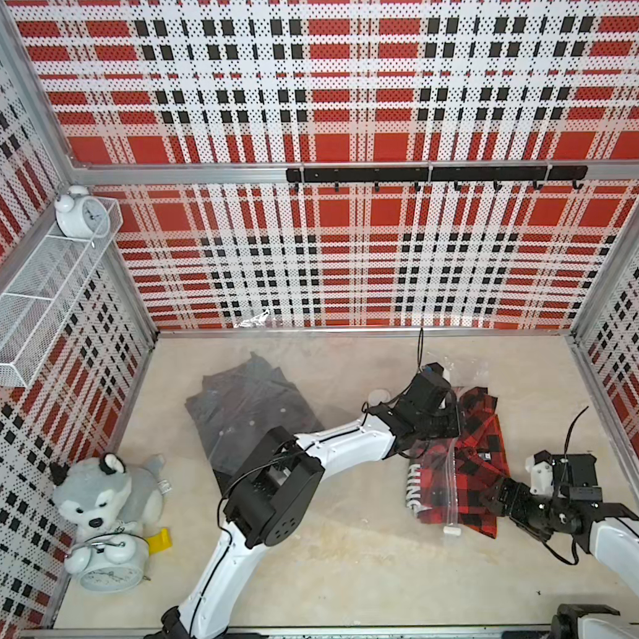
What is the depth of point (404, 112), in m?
0.843
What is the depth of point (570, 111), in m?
0.848
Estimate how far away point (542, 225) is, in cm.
105.0
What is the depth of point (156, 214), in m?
1.009
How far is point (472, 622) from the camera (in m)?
0.791
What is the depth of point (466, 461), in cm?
96.4
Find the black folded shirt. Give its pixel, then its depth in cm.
(235, 401), 102.1 cm
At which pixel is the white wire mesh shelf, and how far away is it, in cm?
(13, 339), 70.7 cm
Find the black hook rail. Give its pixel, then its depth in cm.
(375, 175), 90.4 cm
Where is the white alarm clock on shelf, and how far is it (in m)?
(79, 214), 0.810 m
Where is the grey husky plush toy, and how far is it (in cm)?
(102, 494), 73.9 cm
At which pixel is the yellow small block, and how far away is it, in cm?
(162, 541), 85.9 cm
